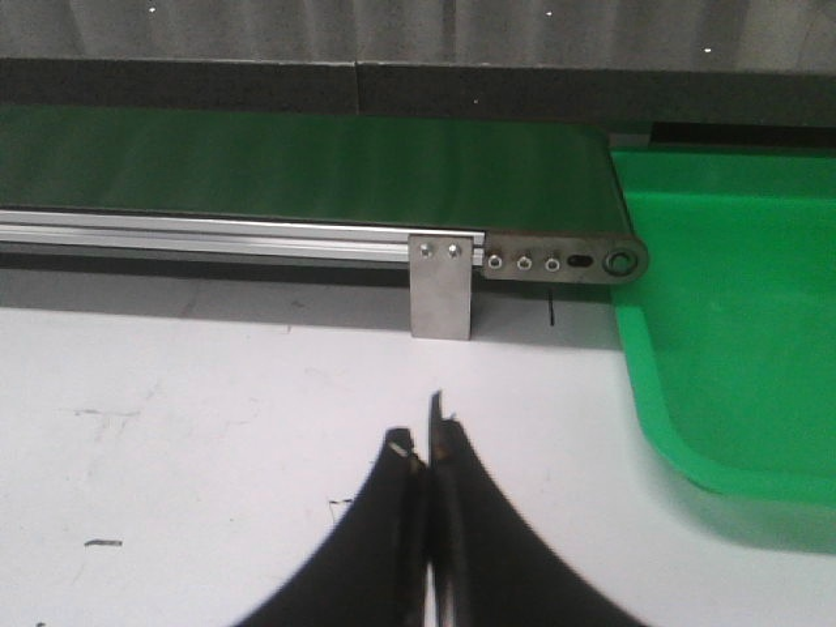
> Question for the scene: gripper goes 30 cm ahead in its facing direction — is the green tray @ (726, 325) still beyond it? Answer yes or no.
No
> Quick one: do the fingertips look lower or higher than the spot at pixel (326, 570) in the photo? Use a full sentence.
The fingertips are higher in the photo.
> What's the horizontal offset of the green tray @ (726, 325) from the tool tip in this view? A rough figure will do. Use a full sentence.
Lining my fingers up with the green tray @ (726, 325) takes a sideways move of 18 cm right.
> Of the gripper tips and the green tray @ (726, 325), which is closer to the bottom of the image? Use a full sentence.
The gripper tips are closer to the bottom edge than the green tray @ (726, 325).
